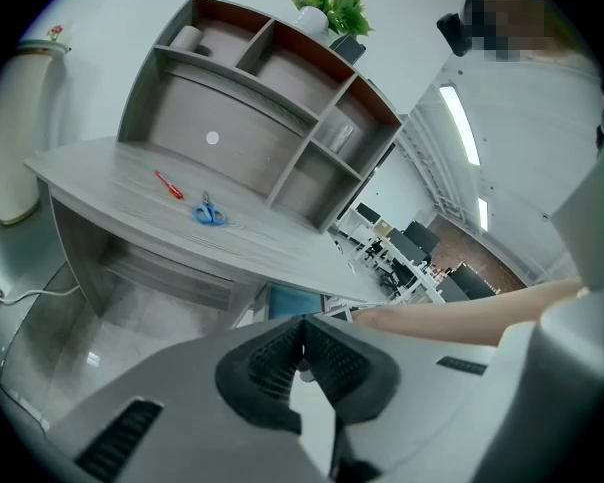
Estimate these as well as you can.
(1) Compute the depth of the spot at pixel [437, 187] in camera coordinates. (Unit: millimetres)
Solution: Roughly 3324 millimetres from the viewpoint.
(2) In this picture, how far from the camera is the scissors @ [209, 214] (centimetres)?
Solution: Around 28.0 centimetres.
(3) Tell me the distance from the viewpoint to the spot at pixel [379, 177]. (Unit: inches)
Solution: It's about 131.8 inches away.
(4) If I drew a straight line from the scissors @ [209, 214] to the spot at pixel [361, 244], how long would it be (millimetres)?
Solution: Just about 4328 millimetres.
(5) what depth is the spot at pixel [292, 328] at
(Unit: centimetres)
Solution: The camera is 9.2 centimetres from the spot at pixel [292, 328].
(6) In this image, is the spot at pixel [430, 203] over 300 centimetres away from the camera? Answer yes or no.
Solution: yes
